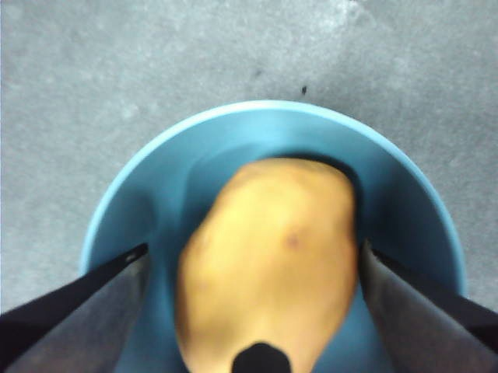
**In the photo, is the blue bowl at (156, 179) right or left of the tan-orange potato?**
left

**Starting from the tan-orange potato, which way in the image do you go to reach the blue bowl at (156, 179): up or down?**
up

